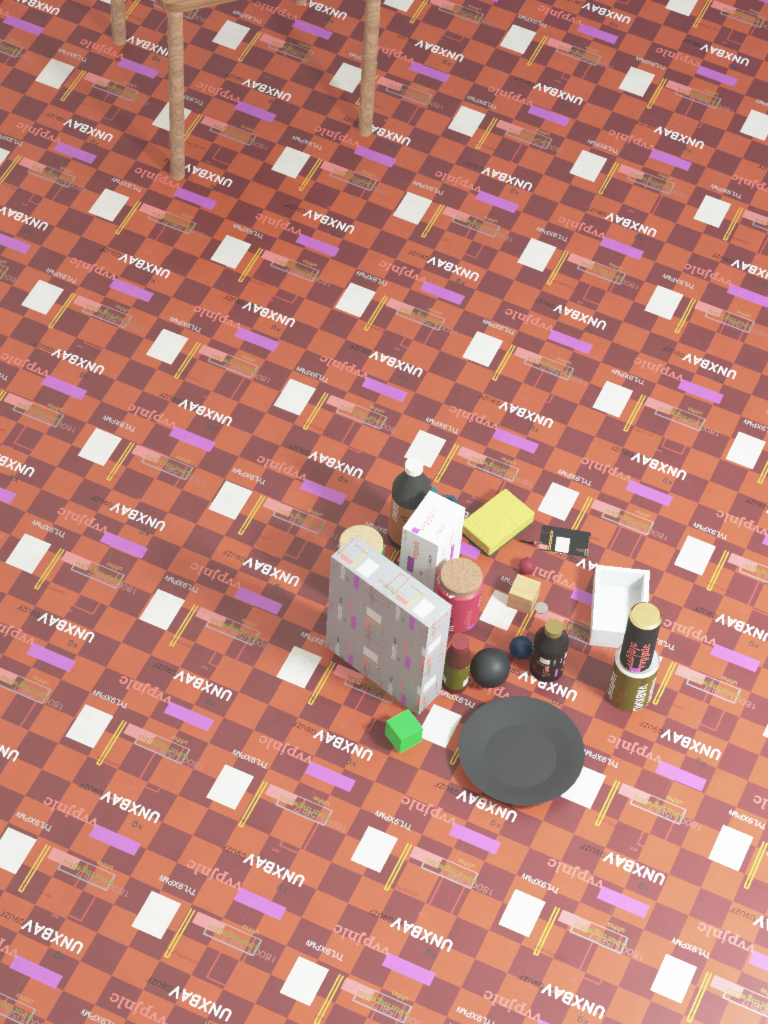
In this picture, how far from the camera is the bottle at column 406, row 498 (meters)?
=> 4.50
What's the camera's distance to the plate at column 521, row 750 (meters)?
=> 4.39
If you stretched a string from the plate at column 521, row 750 straight to the spot at column 351, row 627, how long would it be (meters)?
=> 0.34
Measure the jar at column 461, row 592 to the bottle at column 406, row 498, straight line. In meters, please.
=> 0.19
I need to know if the jar at column 461, row 592 is closer than 9.6 metres to the camera. (yes/no)
=> yes
